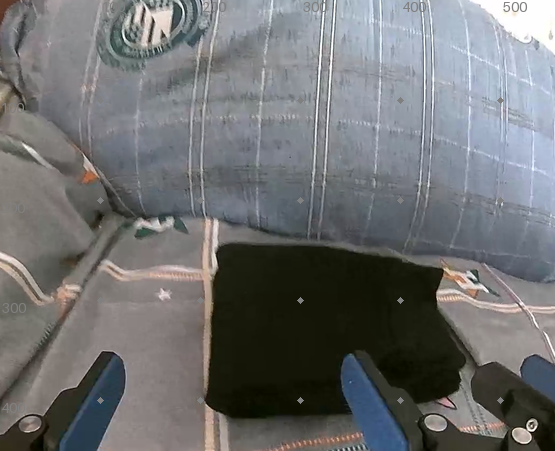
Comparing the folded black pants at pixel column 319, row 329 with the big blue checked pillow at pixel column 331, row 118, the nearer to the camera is the folded black pants.
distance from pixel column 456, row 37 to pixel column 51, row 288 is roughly 640 mm
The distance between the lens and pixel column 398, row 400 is 83 mm.
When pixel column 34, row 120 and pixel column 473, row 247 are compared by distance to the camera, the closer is pixel column 34, row 120.
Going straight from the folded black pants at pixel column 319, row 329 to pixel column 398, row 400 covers 146 mm.
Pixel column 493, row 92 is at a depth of 418 mm.
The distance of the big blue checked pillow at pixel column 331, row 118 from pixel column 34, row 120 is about 395 mm.
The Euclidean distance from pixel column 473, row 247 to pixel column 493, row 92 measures 255 mm.
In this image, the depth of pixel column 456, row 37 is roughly 404 mm.
